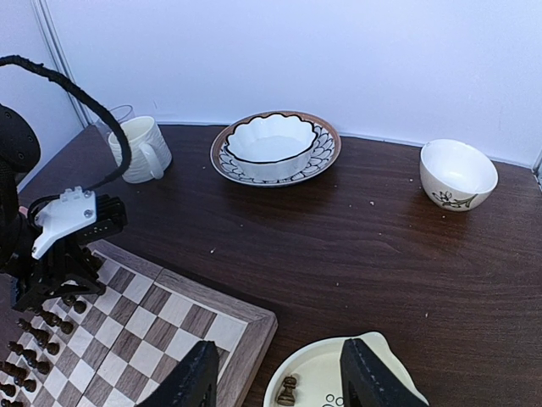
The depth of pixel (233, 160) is 409 millimetres.
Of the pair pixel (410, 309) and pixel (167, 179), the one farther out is pixel (167, 179).
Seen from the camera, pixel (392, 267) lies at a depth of 312 millimetres.
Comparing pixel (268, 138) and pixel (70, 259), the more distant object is pixel (268, 138).
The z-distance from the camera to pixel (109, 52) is 552 millimetres.
